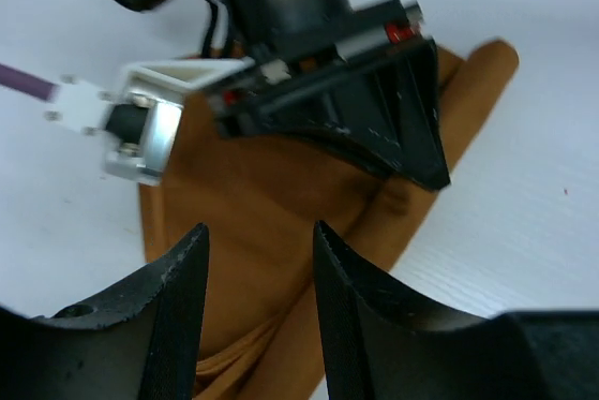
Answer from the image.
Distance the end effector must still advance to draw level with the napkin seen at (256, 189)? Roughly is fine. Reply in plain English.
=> Along where the gripper points, the separation between its tips and the napkin seen at (256, 189) is 9 cm.
